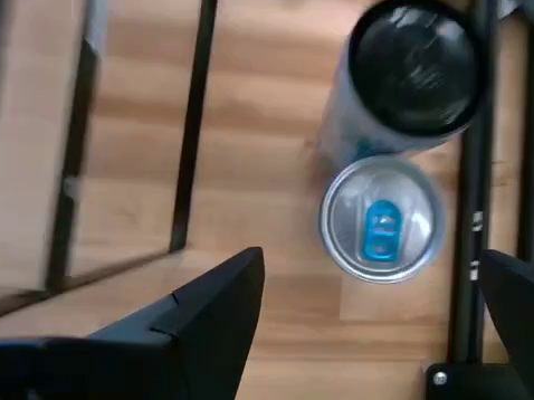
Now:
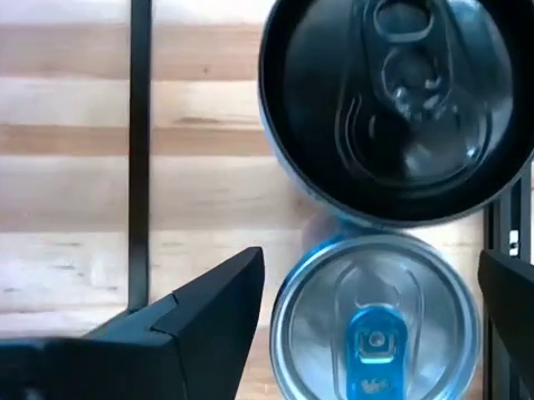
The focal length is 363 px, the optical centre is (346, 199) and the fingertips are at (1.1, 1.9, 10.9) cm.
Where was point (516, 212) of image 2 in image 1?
[481, 198]
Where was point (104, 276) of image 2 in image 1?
[152, 221]
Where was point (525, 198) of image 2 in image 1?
[488, 189]
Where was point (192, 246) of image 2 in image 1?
[224, 204]
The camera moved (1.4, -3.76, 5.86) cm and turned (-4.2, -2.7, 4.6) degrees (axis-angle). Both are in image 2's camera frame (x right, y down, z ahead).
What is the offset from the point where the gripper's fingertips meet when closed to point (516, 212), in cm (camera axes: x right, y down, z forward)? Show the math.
Match in image 1: (481, 198)
Lens distortion: small
Corrected for the turn = (481, 198) rotated by (4.2, 2.7, -4.6) degrees = (500, 159)
Parallax in y = 159 - 212 = -53 px
Pixels from centre = 159 - 199 = -40 px
Depth = (focal length · move down - pixels from centre · move ahead) / parallax = (363 · (-3.76) - (-40) · 5.86) / (-53) = (-1364.88 - (-234.4)) / (-53) = -1130.48 / (-53) = 21.3 cm
Right of the camera = (x - centre x) · depth / focal length = (516 - 346) · 21.3 / 363 = 10.0 cm
Down from the camera = (y - centre y) · depth / focal length = (212 - 199) · 21.3 / 363 = 0.8 cm
From the fingertips = (right, down, depth) - fingertips = (10.0, 0.8, 21.3) - (1.1, 1.9, 10.9) = (8.9, -1.1, 10.4) cm
Would the fingertips close on that exact spot? no
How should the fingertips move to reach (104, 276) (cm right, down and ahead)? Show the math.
Match in image 1: (152, 221)
Lens distortion: small
Corrected for the turn = (152, 221) rotated by (4.2, 2.7, -4.6) degrees = (175, 209)
Parallax in x = 175 - 104 = 71 px
Pixels from centre = 175 - 346 = -171 px
Depth = (focal length · move right - pixels from centre · move ahead) / parallax = (363 · 1.4 - (-171) · 5.86) / 71 = (508.2 - (-1002.06)) / 71 = 1510.26 / 71 = 21.3 cm
Right of the camera ≈ -14.4 cm
Down from the camera ≈ 4.6 cm
From the fingertips = (right, down, depth) - fingertips = (-14.4, 4.6, 21.3) - (1.1, 1.9, 10.9) = (-15.5, 2.7, 10.4) cm
Would the fingertips close on that exact spot? no
